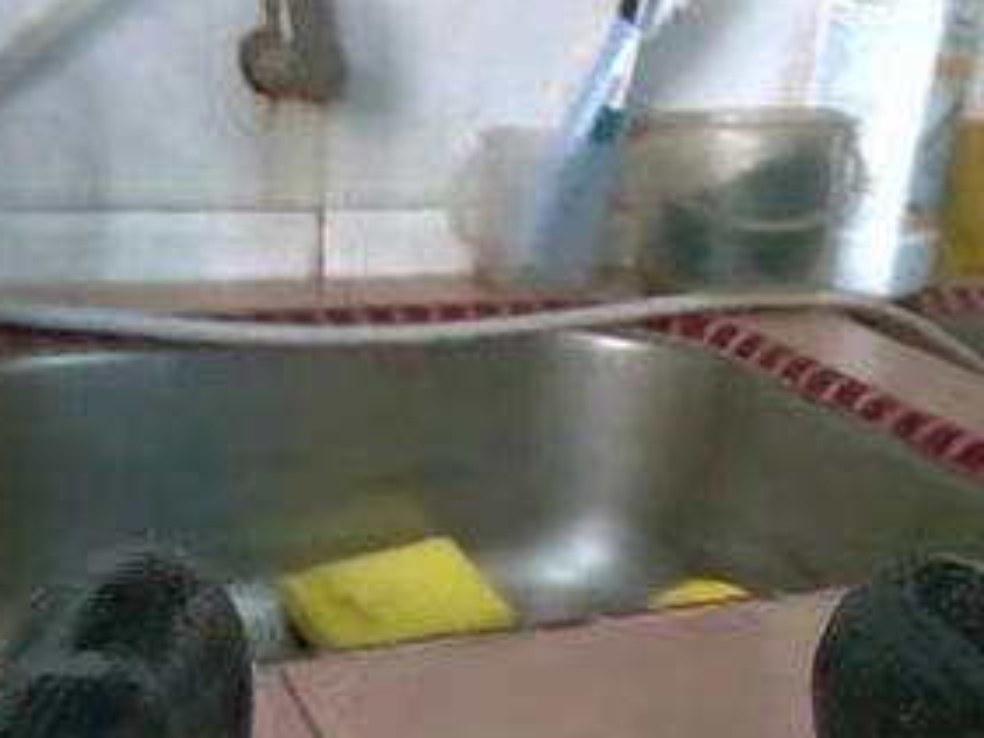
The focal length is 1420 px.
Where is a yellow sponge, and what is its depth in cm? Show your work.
Pixel: (418, 589)
Edge pixels: (286, 606), (487, 581)
Size in pixels = sqrt((487 - 286)^2 + (606 - 581)^2) = 203 px
Real size: about 9.9 cm
Distance from the camera = focal length * real size / size in pixels = 1420 * 9.9 / 203 = 69.3 cm
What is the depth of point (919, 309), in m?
0.783
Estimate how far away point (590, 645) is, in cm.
36.5
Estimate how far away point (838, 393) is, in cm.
61.7
